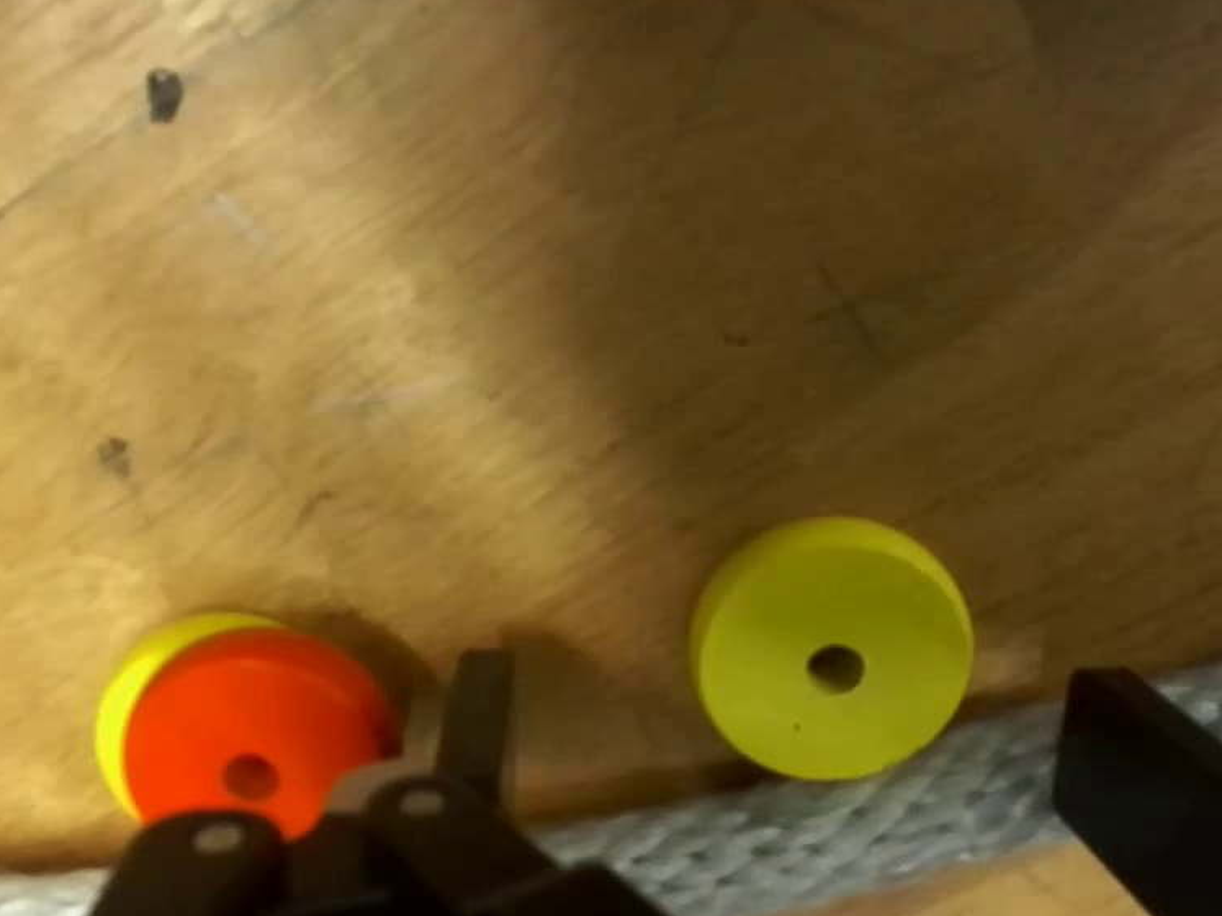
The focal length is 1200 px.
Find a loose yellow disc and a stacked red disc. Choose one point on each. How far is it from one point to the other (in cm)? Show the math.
Loose yellow disc: pixel (813, 699), depth ≈ 16.1 cm
Stacked red disc: pixel (257, 740), depth ≈ 15.4 cm
Difference across the image ≈ 7.3 cm
Depth difference = 16.1 − 15.4 = 0.7 cm
Distance = √(difference across the image² + depth difference²) = √(7.3² + 0.7²) = 7.3 cm
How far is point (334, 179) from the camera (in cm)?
14.7
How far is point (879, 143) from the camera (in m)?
0.14
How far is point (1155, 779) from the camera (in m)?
0.14
